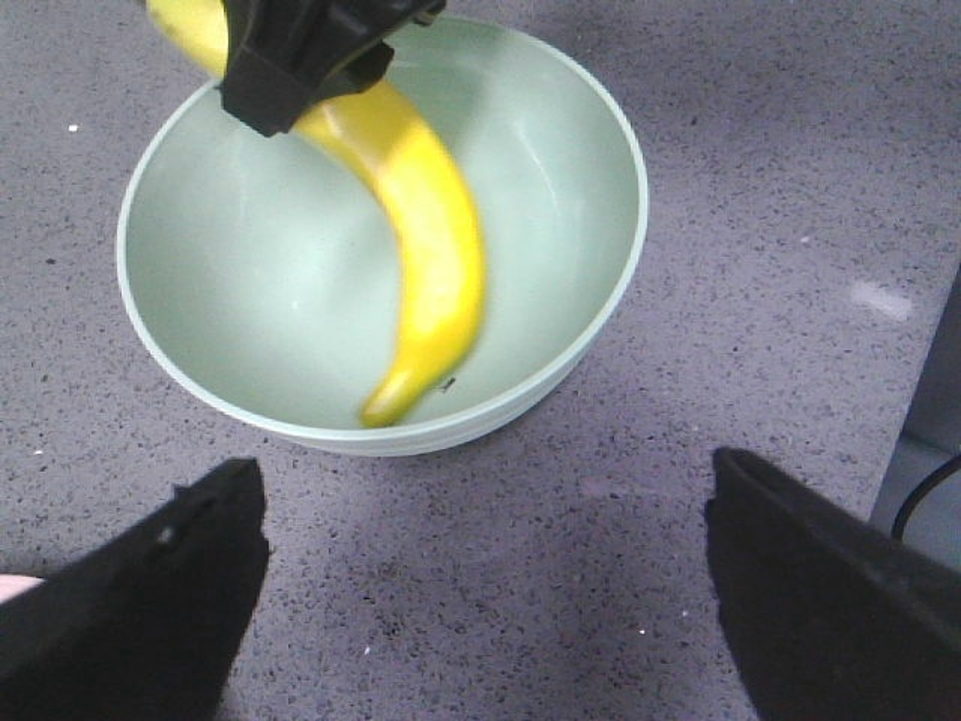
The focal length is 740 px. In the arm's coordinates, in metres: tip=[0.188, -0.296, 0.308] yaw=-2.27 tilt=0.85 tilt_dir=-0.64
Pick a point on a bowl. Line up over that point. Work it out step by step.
Bowl: pixel (225, 284)
Where the gripper would land: (492, 654)
Gap right in the picture ≈ -0.113 m
Gap up in the picture ≈ 0.135 m
Picture right, in the arm's axes = (cos(yaw), sin(yaw)) = (cos(-2.27), sin(-2.27)) = (-0.644, -0.765)
Picture up, in the arm's axes = (-sin(yaw), cos(yaw)) = (0.765, -0.644)
Move = gap right × picture right + gap up × picture up = -0.113 × (-0.644, -0.765) + 0.135 × (0.765, -0.644) = (0.176, 0.000) m
Target = tip + move = (0.188, -0.296) + (0.176, 0.000) = (0.364, -0.296) m
Distance to move = √(0.176² + 0.000²) = 0.176 m
Lined up already (within 0.02 m)? 0.176 ≥ 0.02, so no
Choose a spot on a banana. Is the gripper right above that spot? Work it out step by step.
Banana: pixel (428, 256)
Where the gripper would land: (492, 654)
Gap right in the picture ≈ -0.028 m
Gap up in the picture ≈ 0.145 m
Picture right, in the arm's axes = (cos(yaw), sin(yaw)) = (cos(-2.27), sin(-2.27)) = (-0.644, -0.765)
Picture up, in the arm's axes = (-sin(yaw), cos(yaw)) = (0.765, -0.644)
Move = gap right × picture right + gap up × picture up = -0.028 × (-0.644, -0.765) + 0.145 × (0.765, -0.644) = (0.129, -0.072) m
Target = tip + move = (0.188, -0.296) + (0.129, -0.072) = (0.317, -0.368) m
Distance to move = √(0.129² + (-0.072)²) = 0.148 m
Lined up (within 0.02 m)? 0.148 ≥ 0.02, so no
